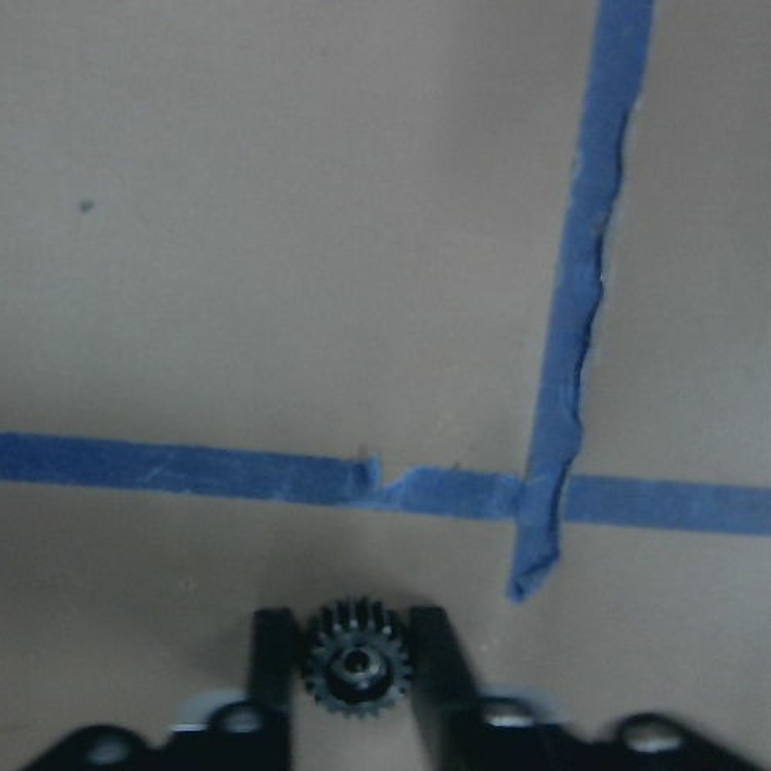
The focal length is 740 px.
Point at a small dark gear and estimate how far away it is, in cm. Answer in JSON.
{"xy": [371, 681], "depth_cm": 12.8}
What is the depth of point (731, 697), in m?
0.157
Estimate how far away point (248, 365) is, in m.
0.143
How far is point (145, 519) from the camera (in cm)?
15.0
